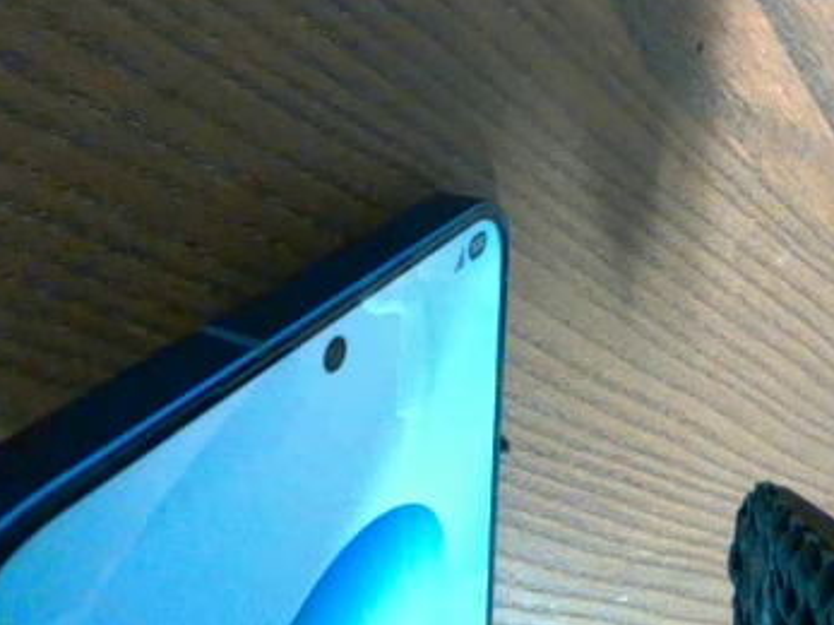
- How far apart sideways are the gripper tips and the phone located at (222, 530), and in what direction?
- left by 1.9 cm
- What's the distance from my viewpoint to the phone located at (222, 530)?
- roughly 6.7 cm
